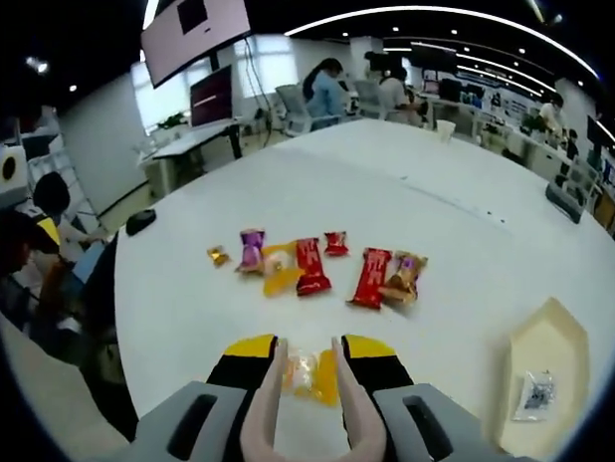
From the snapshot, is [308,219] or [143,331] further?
[308,219]

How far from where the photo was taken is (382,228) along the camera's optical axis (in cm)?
29.5

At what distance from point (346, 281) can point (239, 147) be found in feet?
2.748

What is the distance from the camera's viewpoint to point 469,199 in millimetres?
329

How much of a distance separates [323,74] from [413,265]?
6.136 ft

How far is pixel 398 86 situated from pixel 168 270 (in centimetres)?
231.7

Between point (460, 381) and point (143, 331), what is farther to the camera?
point (143, 331)

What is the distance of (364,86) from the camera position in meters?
1.884

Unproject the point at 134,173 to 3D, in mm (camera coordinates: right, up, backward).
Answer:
(-3499, 1202, -3109)

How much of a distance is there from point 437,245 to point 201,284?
32.8 cm

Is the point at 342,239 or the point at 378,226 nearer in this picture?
the point at 342,239

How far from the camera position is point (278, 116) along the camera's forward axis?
4.297 metres

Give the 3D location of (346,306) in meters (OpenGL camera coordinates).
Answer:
(0.041, -0.078, -0.208)

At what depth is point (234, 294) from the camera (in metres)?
0.236

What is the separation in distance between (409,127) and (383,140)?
30.5cm

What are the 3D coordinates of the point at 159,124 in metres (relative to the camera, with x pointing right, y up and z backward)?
(-1.793, 1.309, -1.863)

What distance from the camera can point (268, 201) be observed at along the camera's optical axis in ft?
1.297

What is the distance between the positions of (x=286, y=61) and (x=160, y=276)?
18.639 ft

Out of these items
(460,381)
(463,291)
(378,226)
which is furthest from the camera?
(378,226)

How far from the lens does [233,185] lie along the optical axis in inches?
18.98

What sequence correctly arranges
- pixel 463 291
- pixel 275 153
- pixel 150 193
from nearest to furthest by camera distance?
pixel 463 291
pixel 275 153
pixel 150 193

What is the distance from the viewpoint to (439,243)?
257mm

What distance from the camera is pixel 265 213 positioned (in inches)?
14.30
